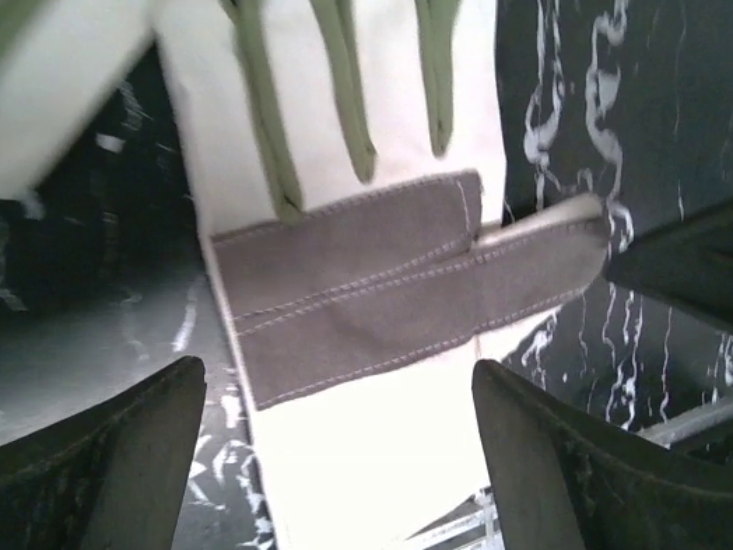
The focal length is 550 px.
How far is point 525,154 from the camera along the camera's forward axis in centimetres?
26.5

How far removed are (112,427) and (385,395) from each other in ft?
0.51

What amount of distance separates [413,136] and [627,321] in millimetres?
176

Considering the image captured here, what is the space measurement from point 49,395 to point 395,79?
6.90 inches

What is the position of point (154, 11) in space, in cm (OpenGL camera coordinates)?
(-6.9, 8.6, -17.8)

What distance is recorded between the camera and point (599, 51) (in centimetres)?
27.5

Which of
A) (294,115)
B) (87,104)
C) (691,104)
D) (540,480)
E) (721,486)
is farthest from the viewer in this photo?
(691,104)

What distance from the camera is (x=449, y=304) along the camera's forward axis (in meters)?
0.24

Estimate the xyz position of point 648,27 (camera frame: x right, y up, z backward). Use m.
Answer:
(0.142, 0.125, -0.287)

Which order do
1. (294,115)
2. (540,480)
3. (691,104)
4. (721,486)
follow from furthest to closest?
(691,104)
(294,115)
(540,480)
(721,486)

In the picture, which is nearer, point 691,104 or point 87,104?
point 87,104

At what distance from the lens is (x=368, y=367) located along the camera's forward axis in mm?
230

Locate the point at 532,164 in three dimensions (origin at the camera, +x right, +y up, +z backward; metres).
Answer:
(0.079, 0.052, -0.268)

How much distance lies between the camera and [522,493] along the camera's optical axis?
10.7 cm

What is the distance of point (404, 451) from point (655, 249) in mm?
134

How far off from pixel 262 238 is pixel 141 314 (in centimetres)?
5.3

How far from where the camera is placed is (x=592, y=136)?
11.09 inches

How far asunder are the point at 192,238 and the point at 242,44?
7.1 centimetres

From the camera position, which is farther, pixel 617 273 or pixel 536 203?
pixel 536 203

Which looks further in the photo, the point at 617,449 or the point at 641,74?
the point at 641,74

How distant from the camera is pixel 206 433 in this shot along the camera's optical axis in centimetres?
21.6

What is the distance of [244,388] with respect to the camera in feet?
0.72

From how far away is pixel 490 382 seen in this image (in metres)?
0.13
